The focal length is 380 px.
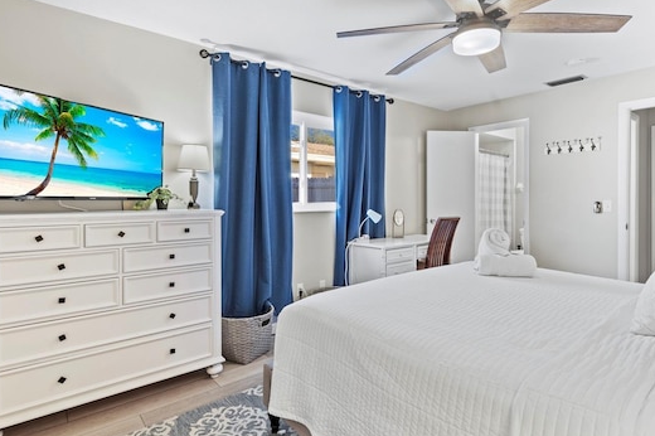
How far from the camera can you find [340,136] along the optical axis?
152 inches

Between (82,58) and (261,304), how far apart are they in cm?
219

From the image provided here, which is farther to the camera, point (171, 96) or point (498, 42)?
point (171, 96)

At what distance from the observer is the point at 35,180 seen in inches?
85.2

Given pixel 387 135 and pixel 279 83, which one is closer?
pixel 279 83

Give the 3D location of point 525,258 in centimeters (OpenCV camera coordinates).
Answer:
(127, 26, 246)

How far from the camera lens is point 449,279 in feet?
7.61

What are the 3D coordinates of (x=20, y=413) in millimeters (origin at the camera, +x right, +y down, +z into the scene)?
(-1553, 989, 1980)

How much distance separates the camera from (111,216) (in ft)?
7.22

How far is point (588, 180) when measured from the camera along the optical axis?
3.95 metres

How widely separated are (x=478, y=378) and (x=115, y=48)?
2.89 metres

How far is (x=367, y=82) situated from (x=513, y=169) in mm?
3149

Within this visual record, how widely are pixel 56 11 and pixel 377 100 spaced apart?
290cm

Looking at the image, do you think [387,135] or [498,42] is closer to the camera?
[498,42]

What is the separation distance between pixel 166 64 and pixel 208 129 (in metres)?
0.54

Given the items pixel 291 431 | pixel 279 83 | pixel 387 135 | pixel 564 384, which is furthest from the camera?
pixel 387 135

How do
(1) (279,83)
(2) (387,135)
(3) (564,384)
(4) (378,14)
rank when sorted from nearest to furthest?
1. (3) (564,384)
2. (4) (378,14)
3. (1) (279,83)
4. (2) (387,135)

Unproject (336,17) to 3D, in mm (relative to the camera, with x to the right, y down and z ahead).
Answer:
(61, -1321, 2472)

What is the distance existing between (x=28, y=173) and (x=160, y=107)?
0.99 meters

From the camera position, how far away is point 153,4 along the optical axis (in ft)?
7.63

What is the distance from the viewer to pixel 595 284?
2249mm

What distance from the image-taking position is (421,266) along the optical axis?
3.91m

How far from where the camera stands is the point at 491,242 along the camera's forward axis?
8.31 feet
